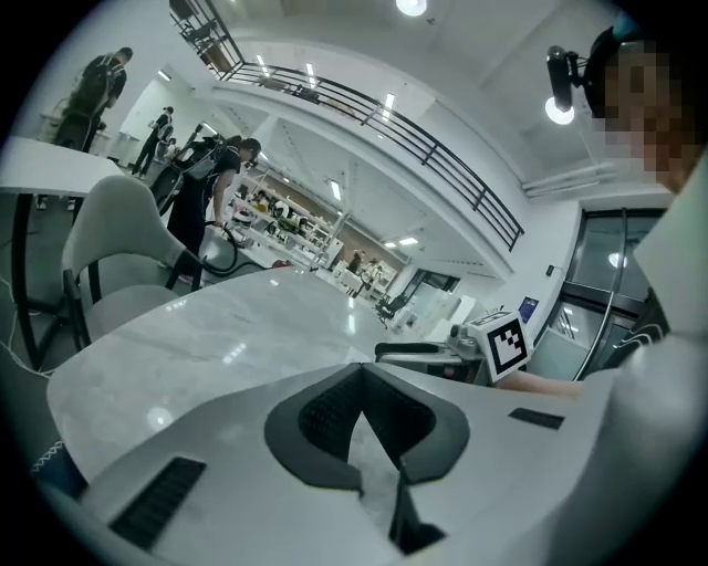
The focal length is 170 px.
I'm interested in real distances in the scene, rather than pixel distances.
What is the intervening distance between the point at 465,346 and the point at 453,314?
3688 mm

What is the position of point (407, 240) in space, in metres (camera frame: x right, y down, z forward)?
(1.353, -1.167, 4.428)

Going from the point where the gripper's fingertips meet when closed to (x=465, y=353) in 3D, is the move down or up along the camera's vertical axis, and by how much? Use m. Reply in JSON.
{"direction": "down", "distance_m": 0.032}

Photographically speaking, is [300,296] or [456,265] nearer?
[300,296]

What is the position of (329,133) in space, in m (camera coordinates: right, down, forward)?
(-0.462, -2.373, 2.109)

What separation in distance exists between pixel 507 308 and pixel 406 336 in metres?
2.415

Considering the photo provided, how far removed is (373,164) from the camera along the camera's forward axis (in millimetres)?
2245

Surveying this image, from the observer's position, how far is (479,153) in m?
2.485

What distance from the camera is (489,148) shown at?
2.476 meters

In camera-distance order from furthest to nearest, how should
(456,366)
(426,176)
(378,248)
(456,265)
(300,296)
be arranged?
(378,248) → (456,265) → (426,176) → (300,296) → (456,366)

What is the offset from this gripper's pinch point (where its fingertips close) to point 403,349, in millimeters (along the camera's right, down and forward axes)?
(60, 48, 129)

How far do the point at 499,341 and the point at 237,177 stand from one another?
3449 mm

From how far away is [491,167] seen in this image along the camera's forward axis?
2.543 m

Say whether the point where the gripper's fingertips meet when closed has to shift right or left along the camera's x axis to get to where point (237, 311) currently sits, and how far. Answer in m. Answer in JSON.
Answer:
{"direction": "left", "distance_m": 0.285}

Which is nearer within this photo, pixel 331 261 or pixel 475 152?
pixel 475 152

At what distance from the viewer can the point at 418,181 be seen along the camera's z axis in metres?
2.317

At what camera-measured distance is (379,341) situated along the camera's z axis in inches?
28.48

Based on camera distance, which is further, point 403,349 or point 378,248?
point 378,248

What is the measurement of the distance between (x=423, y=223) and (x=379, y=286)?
2553 mm

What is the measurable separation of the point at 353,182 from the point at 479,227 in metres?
2.953

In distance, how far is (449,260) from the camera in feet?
15.668

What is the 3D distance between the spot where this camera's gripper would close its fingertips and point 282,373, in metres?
0.245

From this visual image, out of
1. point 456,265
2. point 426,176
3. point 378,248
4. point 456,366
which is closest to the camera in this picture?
point 456,366

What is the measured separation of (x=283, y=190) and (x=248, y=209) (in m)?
3.154

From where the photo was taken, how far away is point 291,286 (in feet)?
2.203

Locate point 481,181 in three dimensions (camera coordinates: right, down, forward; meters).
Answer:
(2.381, -1.956, 2.512)

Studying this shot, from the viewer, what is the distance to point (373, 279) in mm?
5303
